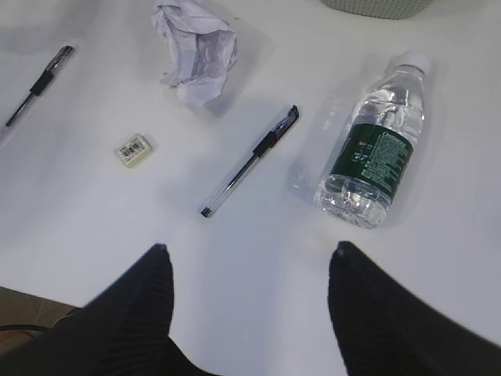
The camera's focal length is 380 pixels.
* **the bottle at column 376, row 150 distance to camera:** 0.334 meters.
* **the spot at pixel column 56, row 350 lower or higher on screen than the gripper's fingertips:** Lower.
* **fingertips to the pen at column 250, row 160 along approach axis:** 0.267 meters.
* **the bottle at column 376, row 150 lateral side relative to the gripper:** Right.
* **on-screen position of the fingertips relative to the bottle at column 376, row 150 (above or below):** Below.
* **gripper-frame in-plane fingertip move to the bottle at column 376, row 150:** Right by 0.115 meters, down by 0.047 meters.
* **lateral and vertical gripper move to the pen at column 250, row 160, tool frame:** Right by 0.008 meters, down by 0.080 meters.
